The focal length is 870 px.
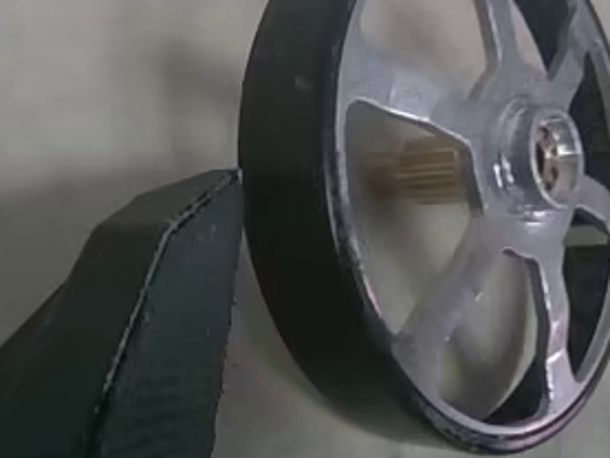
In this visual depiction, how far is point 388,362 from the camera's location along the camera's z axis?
102 millimetres

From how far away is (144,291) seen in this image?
0.239 ft

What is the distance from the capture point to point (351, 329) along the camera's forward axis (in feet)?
0.33

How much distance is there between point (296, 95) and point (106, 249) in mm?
32

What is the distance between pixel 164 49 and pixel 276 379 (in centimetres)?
4.9

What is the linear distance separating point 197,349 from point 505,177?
0.06 m

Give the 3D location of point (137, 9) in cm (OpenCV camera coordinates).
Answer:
(-2.4, -3.1, 12.3)

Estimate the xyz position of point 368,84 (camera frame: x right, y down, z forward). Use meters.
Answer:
(0.008, -0.018, 0.107)

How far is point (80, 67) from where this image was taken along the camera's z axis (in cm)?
11.3

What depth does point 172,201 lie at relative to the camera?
0.09 metres

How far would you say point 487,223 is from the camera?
12.2 cm

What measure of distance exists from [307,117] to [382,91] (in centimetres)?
1.6

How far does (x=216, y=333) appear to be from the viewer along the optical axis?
0.300 feet

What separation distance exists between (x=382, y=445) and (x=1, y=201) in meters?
0.06

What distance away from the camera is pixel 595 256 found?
15.4cm

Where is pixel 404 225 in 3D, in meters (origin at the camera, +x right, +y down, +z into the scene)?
(0.017, -0.001, 0.149)

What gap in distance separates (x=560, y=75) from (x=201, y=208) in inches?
3.05

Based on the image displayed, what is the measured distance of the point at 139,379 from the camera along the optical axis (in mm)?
70
